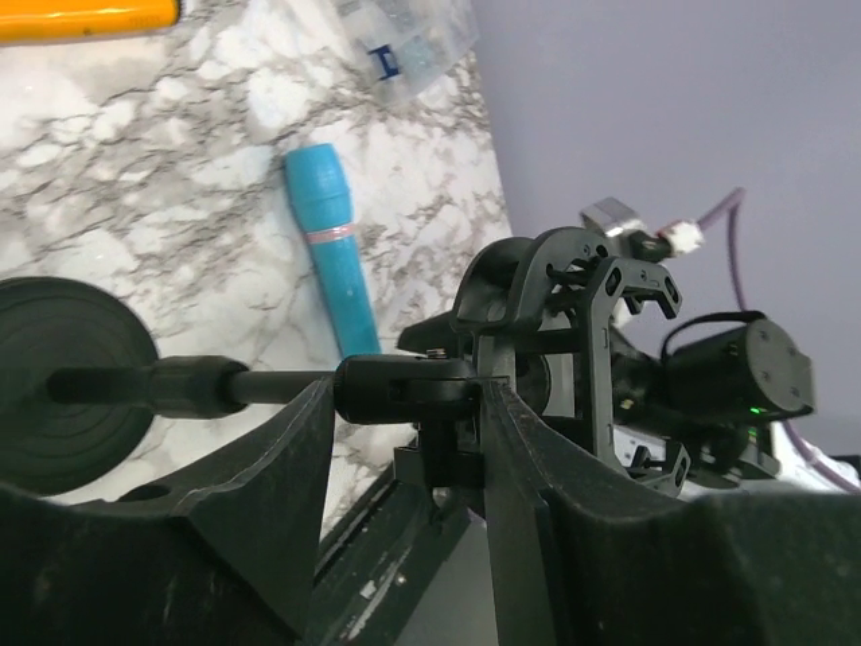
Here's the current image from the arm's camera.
distance from camera to the teal microphone - 407 mm
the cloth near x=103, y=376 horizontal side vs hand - not in this picture
